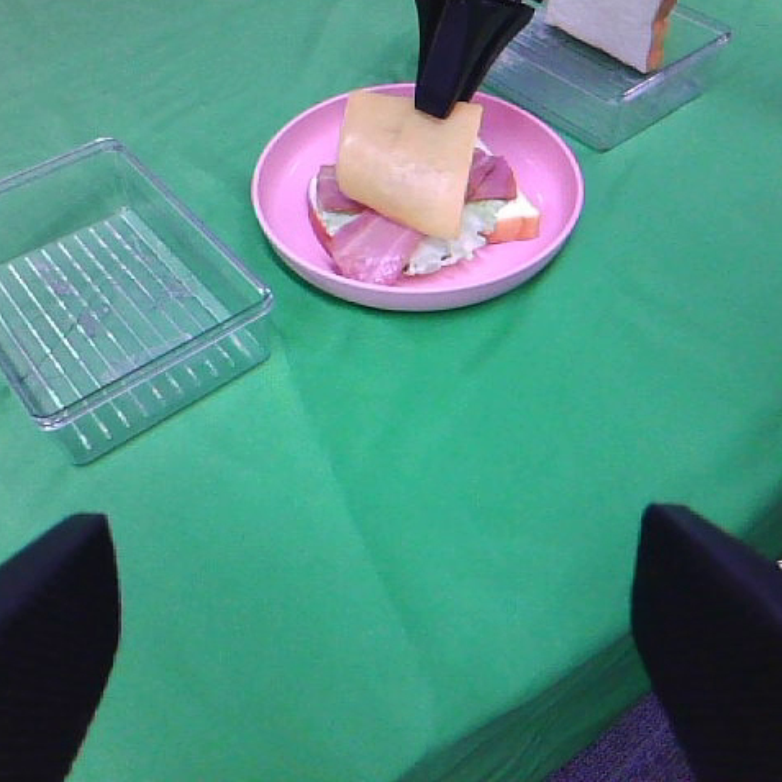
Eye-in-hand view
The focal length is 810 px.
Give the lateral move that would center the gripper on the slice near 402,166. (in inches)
right: 0.9
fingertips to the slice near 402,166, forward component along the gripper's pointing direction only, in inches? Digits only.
14.6
